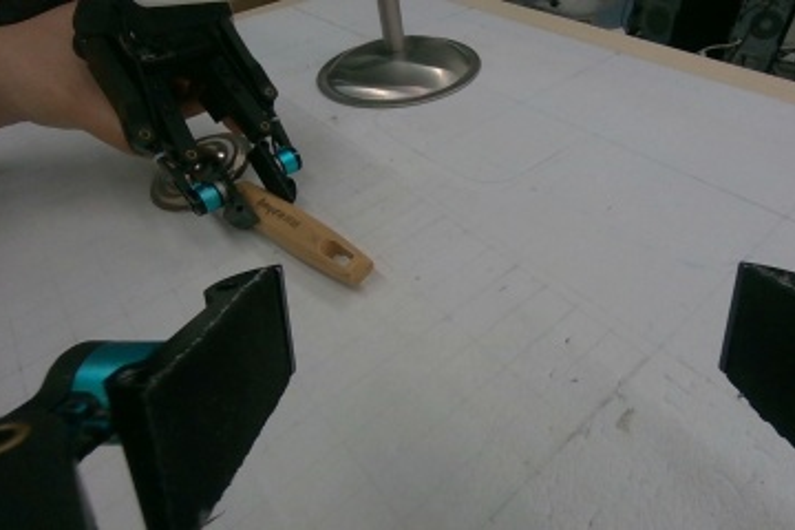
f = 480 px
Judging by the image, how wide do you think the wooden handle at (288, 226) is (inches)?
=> 0.8
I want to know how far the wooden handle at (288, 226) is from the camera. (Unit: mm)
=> 262
